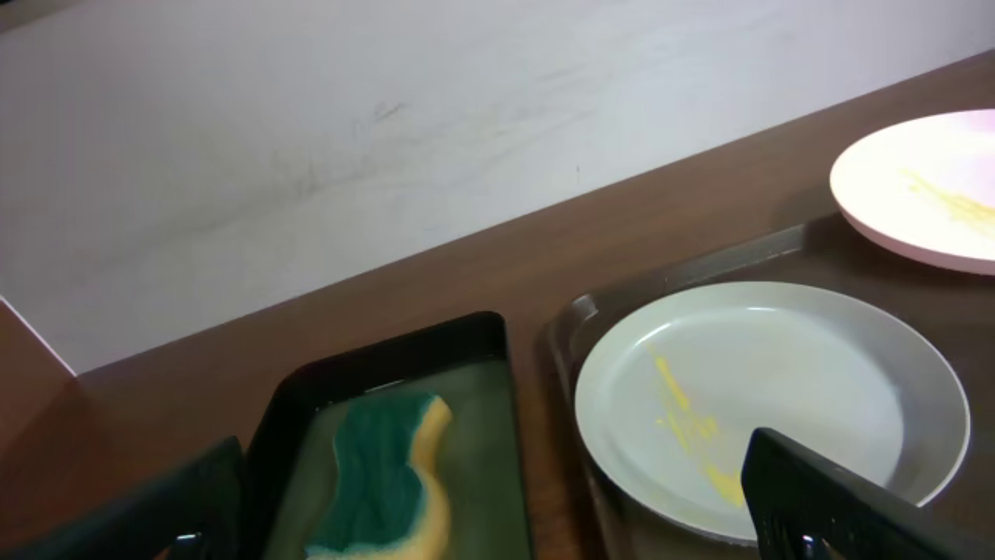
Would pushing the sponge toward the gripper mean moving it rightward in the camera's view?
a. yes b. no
a
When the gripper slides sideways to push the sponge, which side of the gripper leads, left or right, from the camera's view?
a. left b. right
a
